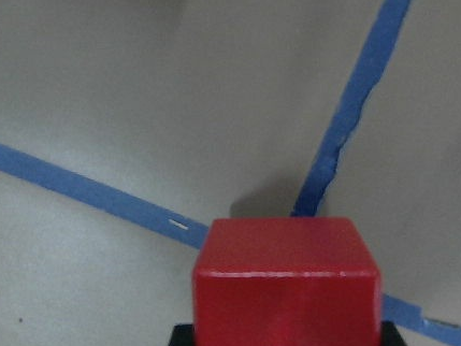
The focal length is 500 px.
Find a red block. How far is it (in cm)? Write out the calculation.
Pixel: (287, 290)
Edge pixels: (195, 322), (379, 322)
Apparent size = 379 - 195 = 184 px
True size ≈ 5.0 cm
Depth = focal length · true size / apparent size = 500 · 5.0 / 184 = 13.6 cm
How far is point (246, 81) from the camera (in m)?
0.175
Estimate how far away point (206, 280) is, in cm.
13.4
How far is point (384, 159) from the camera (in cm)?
17.7
